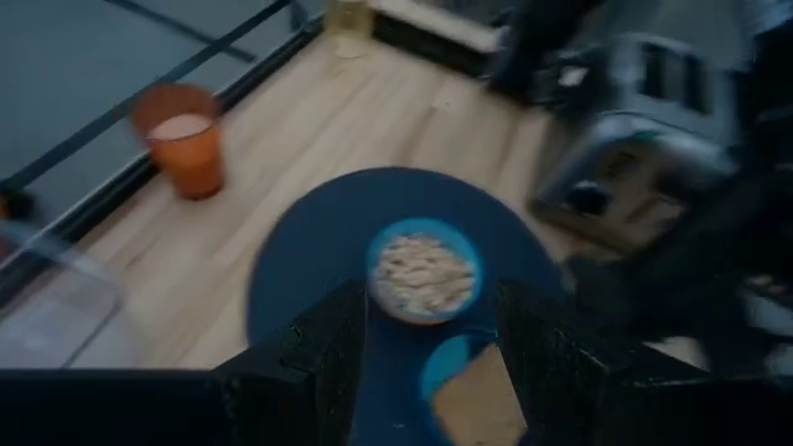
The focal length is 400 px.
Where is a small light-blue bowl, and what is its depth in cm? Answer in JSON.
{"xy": [430, 227], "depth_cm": 46.0}
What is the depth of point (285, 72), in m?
0.66
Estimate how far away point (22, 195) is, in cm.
129.0
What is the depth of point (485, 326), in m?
0.46
